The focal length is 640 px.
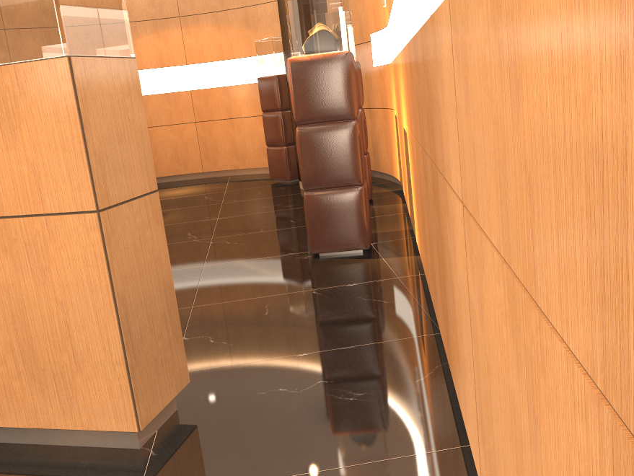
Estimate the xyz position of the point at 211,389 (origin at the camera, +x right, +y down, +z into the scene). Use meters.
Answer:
(-0.47, 0.68, 2.89)

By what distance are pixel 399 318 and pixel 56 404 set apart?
5.77ft

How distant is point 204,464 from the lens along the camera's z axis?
2.32 meters

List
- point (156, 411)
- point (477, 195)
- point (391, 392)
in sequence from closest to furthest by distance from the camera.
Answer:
point (477, 195)
point (156, 411)
point (391, 392)

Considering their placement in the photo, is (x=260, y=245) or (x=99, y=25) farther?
(x=260, y=245)

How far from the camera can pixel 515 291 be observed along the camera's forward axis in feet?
3.38

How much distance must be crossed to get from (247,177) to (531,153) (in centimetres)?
949

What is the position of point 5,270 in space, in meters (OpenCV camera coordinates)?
(-1.13, 0.12, 2.36)

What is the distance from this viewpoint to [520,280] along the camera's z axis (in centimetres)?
98

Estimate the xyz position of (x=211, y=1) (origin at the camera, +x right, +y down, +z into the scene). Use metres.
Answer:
(-1.65, -3.70, 9.98)

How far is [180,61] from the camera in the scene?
10300 mm

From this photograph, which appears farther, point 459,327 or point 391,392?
point 391,392

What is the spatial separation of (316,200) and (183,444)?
8.50 feet

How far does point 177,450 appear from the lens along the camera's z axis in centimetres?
243

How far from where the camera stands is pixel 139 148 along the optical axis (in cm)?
245

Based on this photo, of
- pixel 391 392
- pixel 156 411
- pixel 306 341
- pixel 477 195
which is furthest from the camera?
pixel 306 341

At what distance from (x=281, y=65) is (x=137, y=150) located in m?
6.65

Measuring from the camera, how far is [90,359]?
92.9 inches

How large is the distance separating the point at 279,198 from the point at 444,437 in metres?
5.74

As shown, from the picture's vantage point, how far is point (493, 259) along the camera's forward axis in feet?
4.00

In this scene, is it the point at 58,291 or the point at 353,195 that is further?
the point at 353,195

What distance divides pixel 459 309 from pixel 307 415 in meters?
0.90

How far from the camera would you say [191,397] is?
2.85 metres
